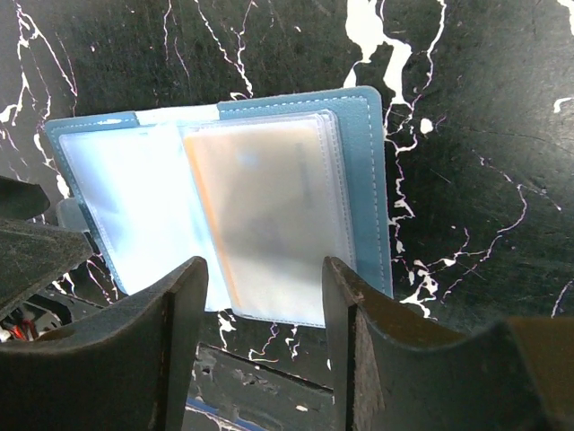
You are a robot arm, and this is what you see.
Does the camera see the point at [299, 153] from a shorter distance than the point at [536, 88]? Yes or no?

No.

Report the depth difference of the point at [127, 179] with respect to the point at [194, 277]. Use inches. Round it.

~2 inches.

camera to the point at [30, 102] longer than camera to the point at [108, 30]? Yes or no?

Yes.

